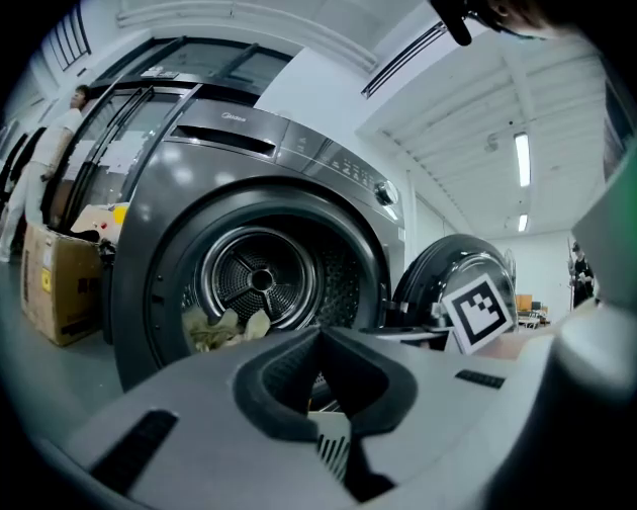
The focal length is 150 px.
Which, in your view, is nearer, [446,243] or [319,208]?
[319,208]

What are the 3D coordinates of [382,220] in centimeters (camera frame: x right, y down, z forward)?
(15.4, -8.4, 34.5)

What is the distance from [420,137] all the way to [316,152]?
249.3cm

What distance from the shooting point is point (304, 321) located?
70.4cm

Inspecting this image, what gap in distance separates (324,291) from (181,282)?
0.606 metres

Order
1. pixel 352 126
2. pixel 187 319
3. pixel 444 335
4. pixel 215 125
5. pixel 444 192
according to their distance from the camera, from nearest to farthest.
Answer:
pixel 444 335 → pixel 215 125 → pixel 187 319 → pixel 352 126 → pixel 444 192

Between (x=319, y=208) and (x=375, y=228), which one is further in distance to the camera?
(x=375, y=228)

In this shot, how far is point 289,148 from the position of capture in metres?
0.238

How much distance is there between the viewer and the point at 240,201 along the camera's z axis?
0.213m

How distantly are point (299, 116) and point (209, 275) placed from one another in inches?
65.81

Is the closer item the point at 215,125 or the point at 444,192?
the point at 215,125

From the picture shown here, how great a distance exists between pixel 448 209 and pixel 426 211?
1.082 meters

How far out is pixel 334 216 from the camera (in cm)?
29.3

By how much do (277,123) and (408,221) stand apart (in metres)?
2.240

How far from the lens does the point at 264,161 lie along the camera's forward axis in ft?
0.706

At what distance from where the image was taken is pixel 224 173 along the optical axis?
7.40 inches

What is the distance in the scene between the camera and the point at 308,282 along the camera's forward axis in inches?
29.73

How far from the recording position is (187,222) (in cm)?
17.5

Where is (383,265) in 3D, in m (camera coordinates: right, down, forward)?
(0.156, 0.026, 0.348)

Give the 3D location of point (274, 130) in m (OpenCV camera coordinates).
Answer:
(-0.081, -0.231, 0.229)

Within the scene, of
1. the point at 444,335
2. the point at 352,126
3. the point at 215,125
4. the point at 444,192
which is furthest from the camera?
the point at 444,192

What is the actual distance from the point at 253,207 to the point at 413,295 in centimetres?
36.2

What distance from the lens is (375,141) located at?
172.2cm
